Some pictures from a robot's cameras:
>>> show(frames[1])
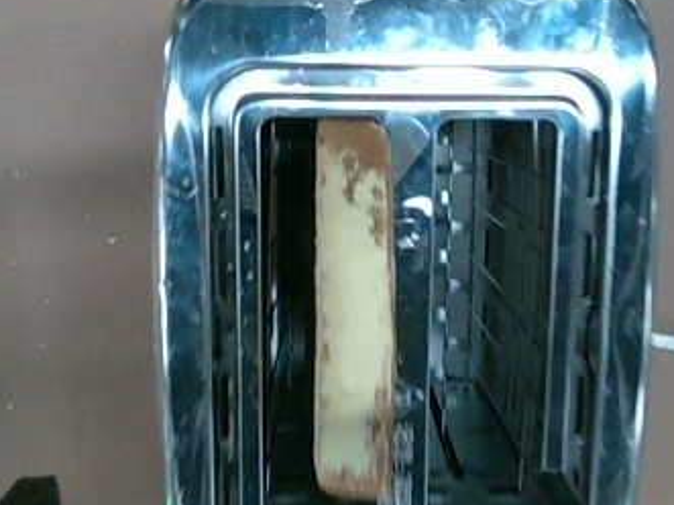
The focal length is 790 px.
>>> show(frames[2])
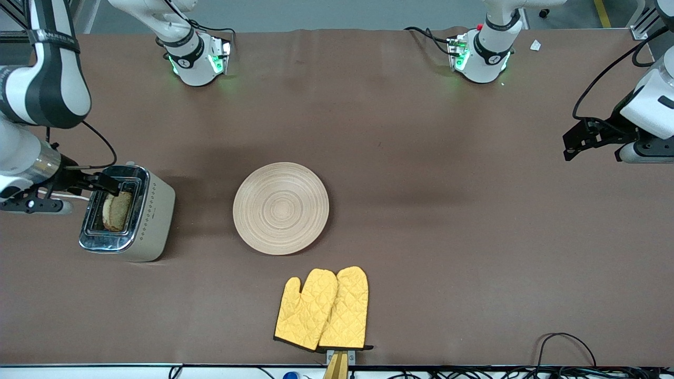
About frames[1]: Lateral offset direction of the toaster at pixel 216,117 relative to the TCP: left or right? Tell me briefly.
That's left.
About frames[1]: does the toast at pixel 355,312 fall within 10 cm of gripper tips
Yep
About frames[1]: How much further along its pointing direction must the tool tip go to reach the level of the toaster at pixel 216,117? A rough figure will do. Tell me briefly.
Roughly 7 cm.
